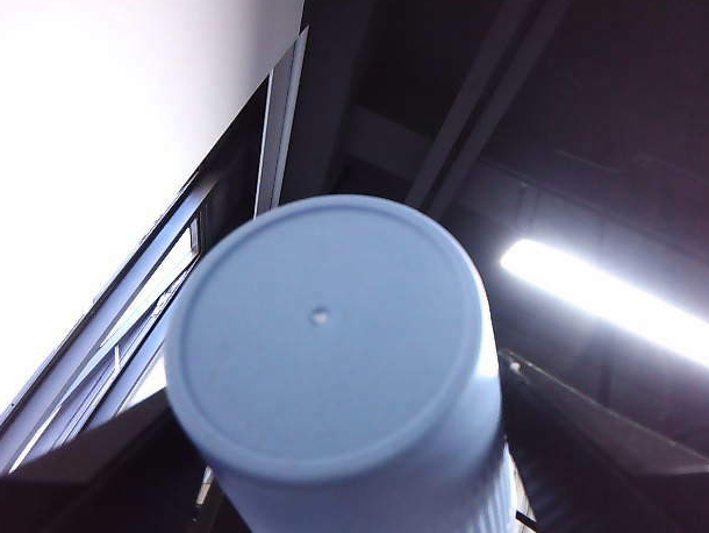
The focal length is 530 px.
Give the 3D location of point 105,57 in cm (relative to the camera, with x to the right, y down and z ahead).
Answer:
(-53.6, -45.0, 114.3)

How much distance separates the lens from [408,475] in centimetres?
8.2

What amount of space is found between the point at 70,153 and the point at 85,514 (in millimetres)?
1274

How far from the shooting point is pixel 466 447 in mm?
88

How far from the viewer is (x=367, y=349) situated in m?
0.090

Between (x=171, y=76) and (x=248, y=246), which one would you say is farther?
(x=171, y=76)

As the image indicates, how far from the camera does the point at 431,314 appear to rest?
0.303 feet

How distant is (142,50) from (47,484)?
1380mm

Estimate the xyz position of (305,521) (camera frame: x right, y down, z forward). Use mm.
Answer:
(-8, 42, 87)

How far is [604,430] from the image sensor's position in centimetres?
9.0

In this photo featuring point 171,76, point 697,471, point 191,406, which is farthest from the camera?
point 171,76

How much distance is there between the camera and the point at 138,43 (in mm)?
1231

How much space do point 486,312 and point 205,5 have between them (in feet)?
5.086

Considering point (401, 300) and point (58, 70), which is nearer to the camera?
point (401, 300)

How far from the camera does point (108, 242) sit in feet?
4.878

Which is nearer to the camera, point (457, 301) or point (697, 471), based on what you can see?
point (697, 471)

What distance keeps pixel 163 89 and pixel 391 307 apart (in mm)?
1479

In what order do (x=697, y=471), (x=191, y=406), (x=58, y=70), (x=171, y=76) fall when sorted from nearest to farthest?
(x=697, y=471) → (x=191, y=406) → (x=58, y=70) → (x=171, y=76)

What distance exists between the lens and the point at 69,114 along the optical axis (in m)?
1.114

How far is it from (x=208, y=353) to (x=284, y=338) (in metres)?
0.013

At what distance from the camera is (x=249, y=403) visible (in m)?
0.086

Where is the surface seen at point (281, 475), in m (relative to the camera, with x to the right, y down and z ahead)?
(-0.011, 0.031, 0.079)

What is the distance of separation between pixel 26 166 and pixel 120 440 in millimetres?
1174
